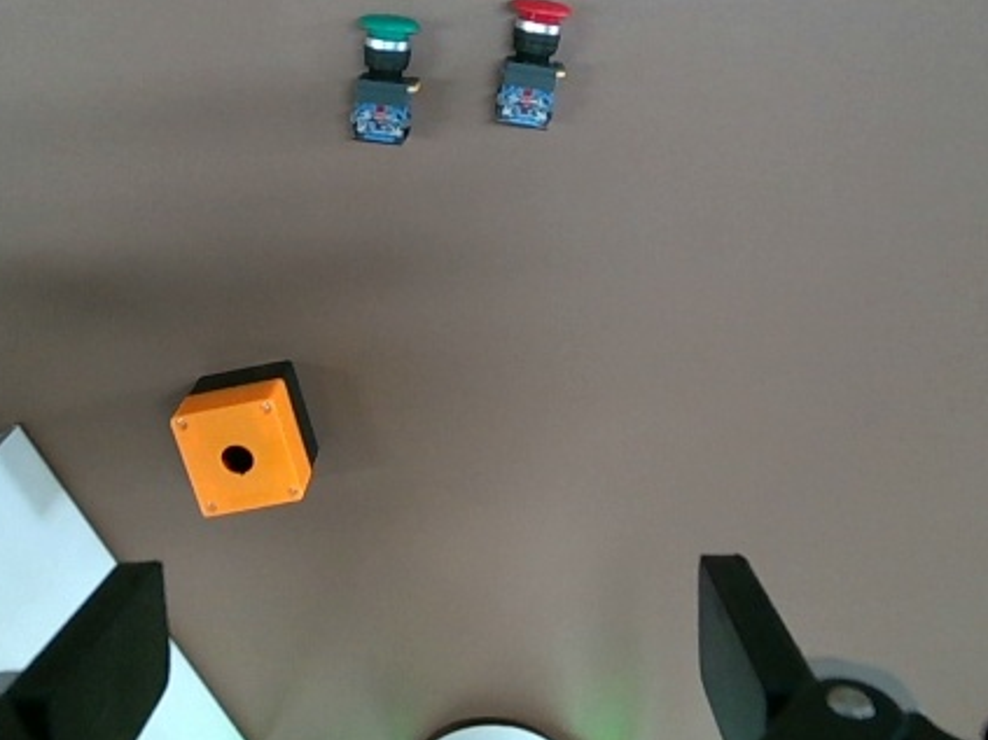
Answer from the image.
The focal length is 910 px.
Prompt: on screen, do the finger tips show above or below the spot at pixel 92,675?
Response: above

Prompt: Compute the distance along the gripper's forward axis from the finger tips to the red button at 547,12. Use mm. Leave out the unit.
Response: 410

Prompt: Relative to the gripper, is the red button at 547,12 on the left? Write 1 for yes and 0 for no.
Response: 0

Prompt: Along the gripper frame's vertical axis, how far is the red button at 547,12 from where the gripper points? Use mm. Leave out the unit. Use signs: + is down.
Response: -155

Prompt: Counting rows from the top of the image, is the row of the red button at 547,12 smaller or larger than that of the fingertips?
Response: smaller

